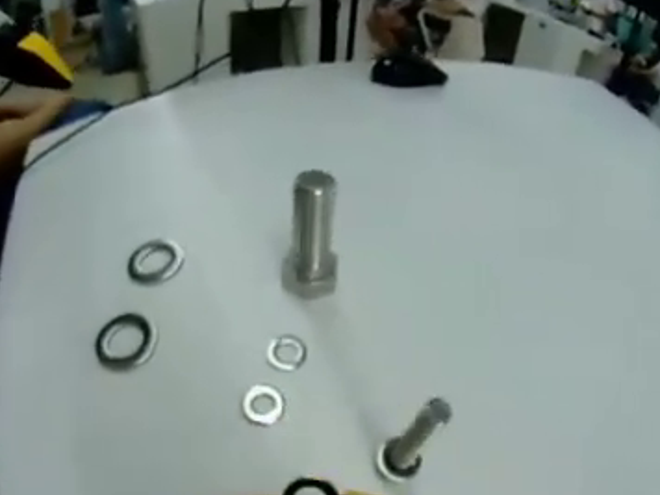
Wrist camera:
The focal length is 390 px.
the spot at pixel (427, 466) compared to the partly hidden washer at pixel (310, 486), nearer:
The partly hidden washer at pixel (310, 486).
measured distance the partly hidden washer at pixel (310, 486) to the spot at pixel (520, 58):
127 in.
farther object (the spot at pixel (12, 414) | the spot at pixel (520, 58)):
The spot at pixel (520, 58).
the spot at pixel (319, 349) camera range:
7 in.
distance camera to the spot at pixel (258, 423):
6 in.
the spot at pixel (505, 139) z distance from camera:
15 in.
